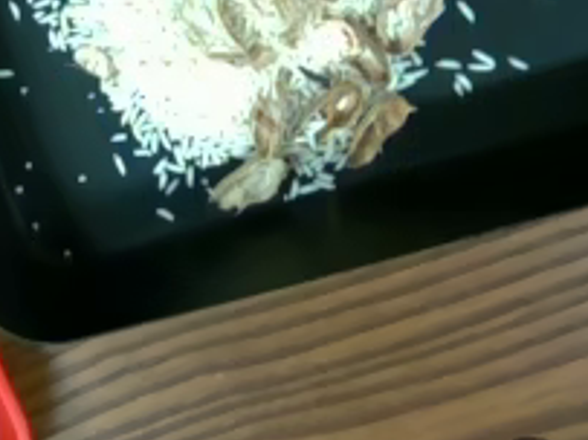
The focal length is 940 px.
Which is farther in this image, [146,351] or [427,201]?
[146,351]

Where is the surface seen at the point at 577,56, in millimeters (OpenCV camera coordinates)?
(77, -47, 292)

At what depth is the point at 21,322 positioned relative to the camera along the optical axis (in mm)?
278

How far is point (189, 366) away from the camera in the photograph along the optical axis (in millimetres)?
319

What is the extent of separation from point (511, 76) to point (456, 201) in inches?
1.55

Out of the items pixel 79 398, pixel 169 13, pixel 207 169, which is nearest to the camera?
pixel 169 13

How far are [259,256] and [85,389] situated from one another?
8.1 centimetres

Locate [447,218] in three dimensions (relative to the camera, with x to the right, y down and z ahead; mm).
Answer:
(40, -1, 283)

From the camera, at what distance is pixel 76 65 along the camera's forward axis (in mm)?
281

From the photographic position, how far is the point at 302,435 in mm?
329

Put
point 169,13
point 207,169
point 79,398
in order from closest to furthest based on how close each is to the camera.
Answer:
1. point 169,13
2. point 207,169
3. point 79,398

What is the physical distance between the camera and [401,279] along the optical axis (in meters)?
0.313

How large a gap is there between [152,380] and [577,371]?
0.132 meters

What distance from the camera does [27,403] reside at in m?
0.320

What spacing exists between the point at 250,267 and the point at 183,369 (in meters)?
0.053

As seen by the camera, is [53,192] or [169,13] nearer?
[169,13]

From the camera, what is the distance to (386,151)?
29.7cm

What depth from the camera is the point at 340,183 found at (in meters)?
0.299

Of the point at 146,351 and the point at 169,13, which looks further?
the point at 146,351

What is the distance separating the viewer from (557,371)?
0.326m

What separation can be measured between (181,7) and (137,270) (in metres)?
0.085

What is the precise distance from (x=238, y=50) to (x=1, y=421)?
0.150m

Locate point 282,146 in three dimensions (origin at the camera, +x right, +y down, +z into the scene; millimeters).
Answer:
(-4, -22, 292)
